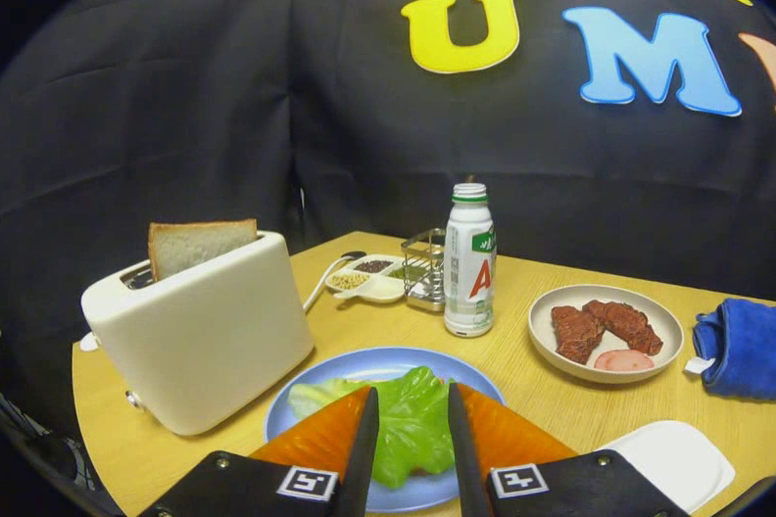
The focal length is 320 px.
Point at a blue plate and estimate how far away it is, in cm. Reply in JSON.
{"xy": [363, 363], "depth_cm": 31.4}
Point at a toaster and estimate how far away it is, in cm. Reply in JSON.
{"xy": [203, 333], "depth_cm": 22.2}
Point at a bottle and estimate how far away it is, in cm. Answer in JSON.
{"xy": [468, 260], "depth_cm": 35.4}
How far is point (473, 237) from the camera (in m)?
0.343
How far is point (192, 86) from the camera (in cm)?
63.9
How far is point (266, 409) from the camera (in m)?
0.272
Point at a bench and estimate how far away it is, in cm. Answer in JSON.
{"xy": [521, 368], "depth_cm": 32.4}
